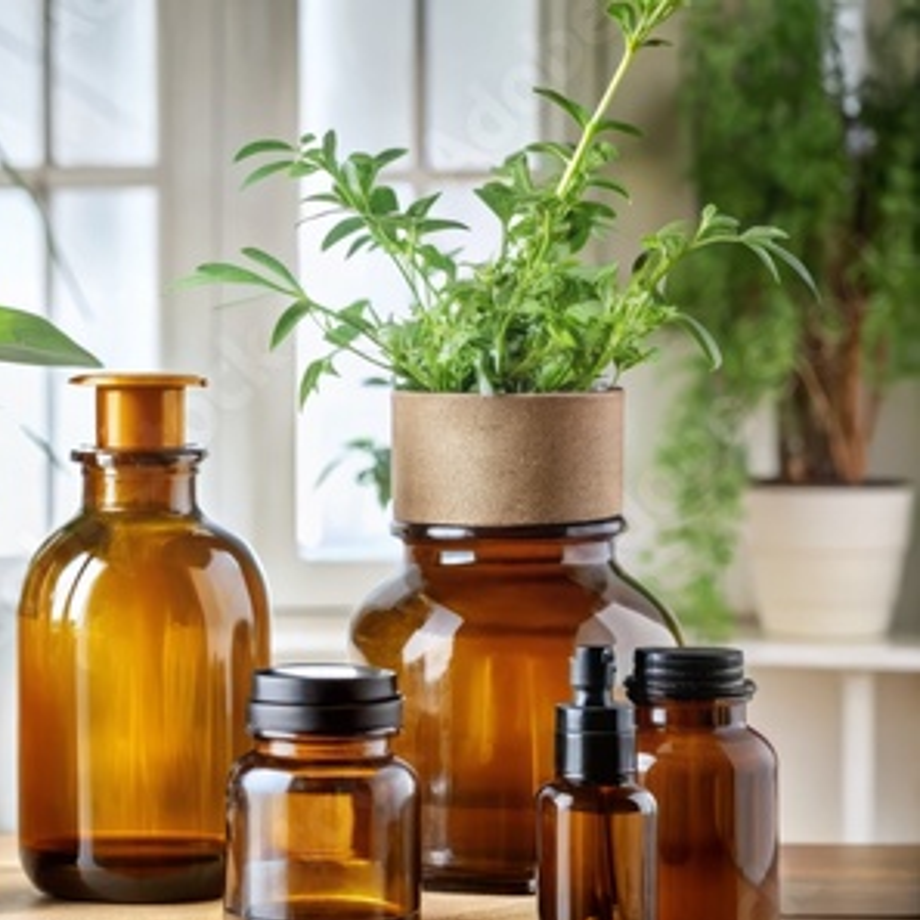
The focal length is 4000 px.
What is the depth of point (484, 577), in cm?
104.5
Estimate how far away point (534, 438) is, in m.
1.036
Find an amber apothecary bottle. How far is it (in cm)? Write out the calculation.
Pixel: (131, 667)
Opposite edges: (119, 896), (150, 376)
Span in the image = sqrt((150 - 119)^2 + (896 - 376)^2) = 521 px
Actual span ≈ 13.6 cm
Depth = focal length * actual span / span in the image = 4000 * 13.6 / 521 = 104.4 cm
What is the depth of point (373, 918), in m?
0.961
